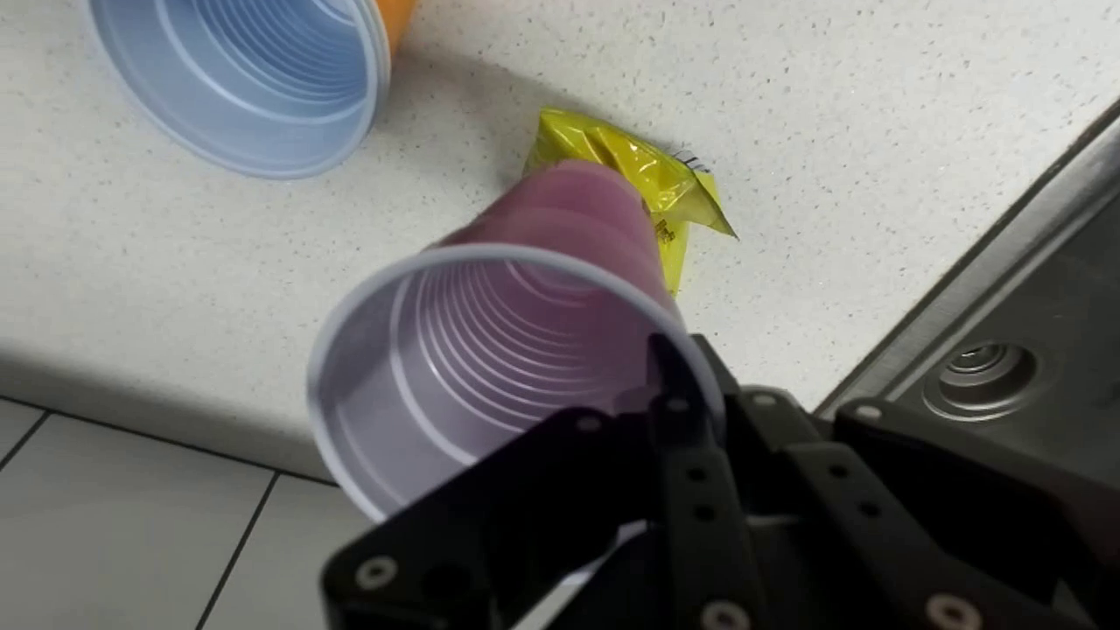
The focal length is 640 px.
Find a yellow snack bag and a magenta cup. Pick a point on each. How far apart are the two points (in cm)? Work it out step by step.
Yellow snack bag: pixel (670, 178), depth ≈ 31.7 cm
Magenta cup: pixel (492, 333), depth ≈ 21.3 cm
Gap in the image plane ≈ 10.6 cm
Depth gap = 31.7 − 21.3 = 10.4 cm
Straight-line distance = √(gap in the image plane² + depth gap²) = √(10.6² + 10.4²) = 14.8 cm
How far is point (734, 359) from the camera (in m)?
0.439
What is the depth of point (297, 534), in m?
0.574
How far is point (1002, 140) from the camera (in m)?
0.318
